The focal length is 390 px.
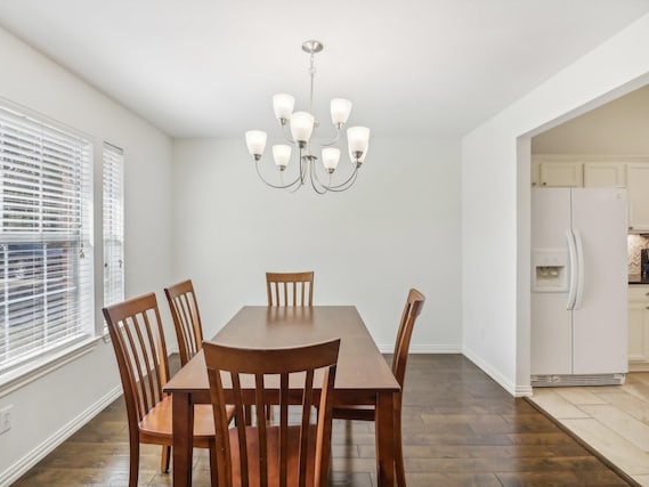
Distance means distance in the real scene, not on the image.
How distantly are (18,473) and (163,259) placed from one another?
7.74 ft

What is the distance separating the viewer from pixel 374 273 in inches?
176

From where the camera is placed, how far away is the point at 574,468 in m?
2.25

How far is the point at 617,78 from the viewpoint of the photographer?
7.30 ft

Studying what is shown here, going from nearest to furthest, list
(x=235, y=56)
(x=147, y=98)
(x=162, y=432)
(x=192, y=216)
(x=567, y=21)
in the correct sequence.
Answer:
(x=162, y=432) < (x=567, y=21) < (x=235, y=56) < (x=147, y=98) < (x=192, y=216)

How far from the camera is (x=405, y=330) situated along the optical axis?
6.35 feet

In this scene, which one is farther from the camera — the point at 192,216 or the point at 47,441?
the point at 192,216

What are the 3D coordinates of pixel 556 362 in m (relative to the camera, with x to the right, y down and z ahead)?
(1.98, 1.02, 3.40)

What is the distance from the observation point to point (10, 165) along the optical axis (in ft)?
7.07

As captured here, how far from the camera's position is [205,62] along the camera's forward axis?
8.25 ft

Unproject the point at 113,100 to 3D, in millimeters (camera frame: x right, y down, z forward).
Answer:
(-1726, -1165, 3209)

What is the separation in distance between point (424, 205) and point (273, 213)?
5.65 feet

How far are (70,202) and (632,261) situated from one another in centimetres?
520

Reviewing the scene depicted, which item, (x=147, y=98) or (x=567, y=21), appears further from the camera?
(x=147, y=98)

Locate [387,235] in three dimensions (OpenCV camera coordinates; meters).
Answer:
(0.71, -0.09, 4.48)

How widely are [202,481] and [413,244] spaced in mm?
3157

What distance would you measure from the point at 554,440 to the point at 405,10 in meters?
2.71

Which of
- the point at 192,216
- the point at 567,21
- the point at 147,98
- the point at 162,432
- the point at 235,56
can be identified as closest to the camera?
the point at 162,432

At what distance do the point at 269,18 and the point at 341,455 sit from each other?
2.48 m

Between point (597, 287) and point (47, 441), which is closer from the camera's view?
point (47, 441)

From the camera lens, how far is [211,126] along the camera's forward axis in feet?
13.1

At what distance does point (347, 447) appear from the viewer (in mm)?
2460

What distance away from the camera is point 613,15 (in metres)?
2.00
